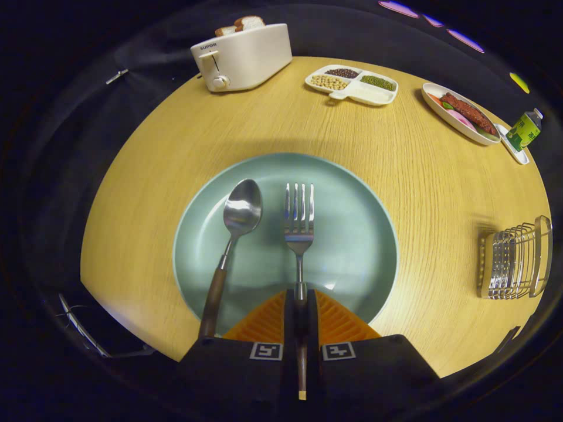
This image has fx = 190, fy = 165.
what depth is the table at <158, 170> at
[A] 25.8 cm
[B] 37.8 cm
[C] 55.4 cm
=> [A]
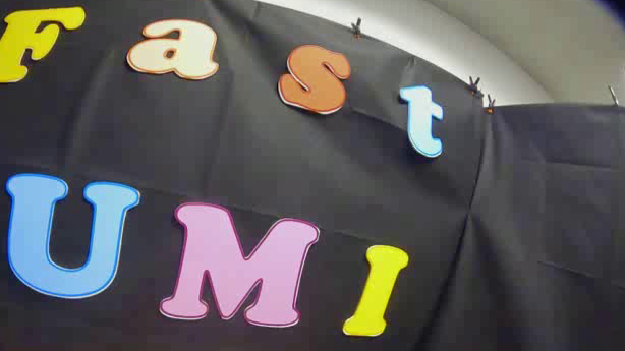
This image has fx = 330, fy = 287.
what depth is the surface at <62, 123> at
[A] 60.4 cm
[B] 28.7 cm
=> [A]
